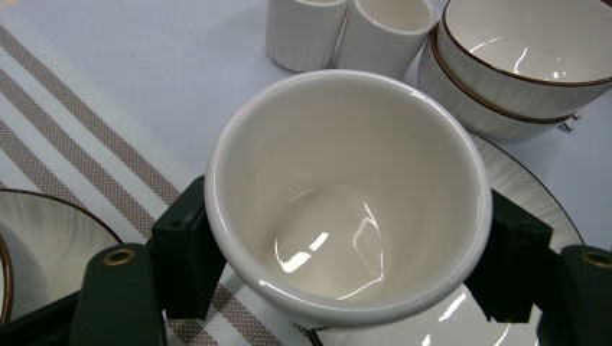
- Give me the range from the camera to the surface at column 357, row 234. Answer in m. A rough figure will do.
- Maybe 0.11 m.
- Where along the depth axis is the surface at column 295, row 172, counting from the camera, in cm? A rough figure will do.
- Somewhere near 11 cm.
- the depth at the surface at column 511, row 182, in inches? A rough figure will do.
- The surface at column 511, row 182 sits about 8 in away.
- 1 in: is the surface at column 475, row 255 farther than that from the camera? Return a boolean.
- True
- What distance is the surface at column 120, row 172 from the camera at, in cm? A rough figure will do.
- It's 21 cm away.
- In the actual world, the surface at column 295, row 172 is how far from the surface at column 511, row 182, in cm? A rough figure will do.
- The distance is about 18 cm.
